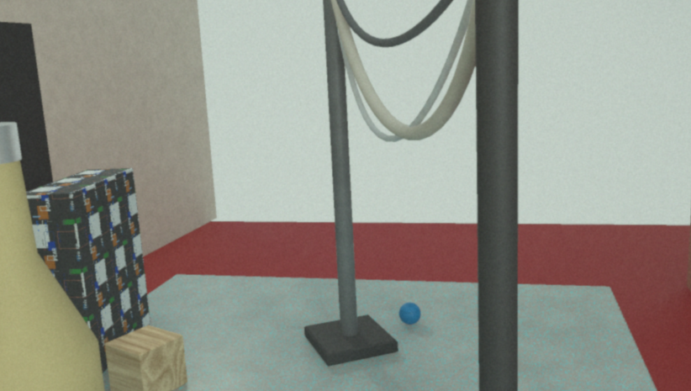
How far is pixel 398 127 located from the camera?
0.56 m

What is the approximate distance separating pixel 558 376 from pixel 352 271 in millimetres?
240

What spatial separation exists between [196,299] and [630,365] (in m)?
0.57

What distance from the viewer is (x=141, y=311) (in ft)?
2.75

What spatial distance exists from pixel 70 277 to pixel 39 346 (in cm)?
41.2

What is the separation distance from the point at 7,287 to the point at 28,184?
0.81m

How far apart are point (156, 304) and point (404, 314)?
1.173 ft

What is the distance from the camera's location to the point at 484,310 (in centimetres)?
44.2

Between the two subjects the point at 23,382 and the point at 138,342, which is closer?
the point at 23,382

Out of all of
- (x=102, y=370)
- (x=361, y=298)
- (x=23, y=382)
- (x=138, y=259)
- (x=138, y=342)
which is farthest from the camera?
(x=361, y=298)

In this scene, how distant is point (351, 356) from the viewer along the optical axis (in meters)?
0.72

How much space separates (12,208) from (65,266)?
0.41 metres

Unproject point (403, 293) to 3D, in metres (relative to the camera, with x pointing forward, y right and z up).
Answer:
(0.929, 0.081, -0.136)

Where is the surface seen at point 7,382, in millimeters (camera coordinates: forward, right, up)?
(297, -150, -83)

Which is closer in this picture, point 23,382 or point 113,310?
point 23,382

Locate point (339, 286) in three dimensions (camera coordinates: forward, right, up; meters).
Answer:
(0.750, -0.007, -0.102)

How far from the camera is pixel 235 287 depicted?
0.98 metres

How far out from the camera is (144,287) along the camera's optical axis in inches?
33.44

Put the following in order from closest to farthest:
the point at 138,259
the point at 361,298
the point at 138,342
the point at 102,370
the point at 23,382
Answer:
the point at 23,382
the point at 138,342
the point at 102,370
the point at 138,259
the point at 361,298

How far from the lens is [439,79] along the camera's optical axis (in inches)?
19.11

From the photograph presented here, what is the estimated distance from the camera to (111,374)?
677mm

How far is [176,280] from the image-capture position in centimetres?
103.4

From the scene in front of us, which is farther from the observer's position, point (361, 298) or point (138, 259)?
point (361, 298)
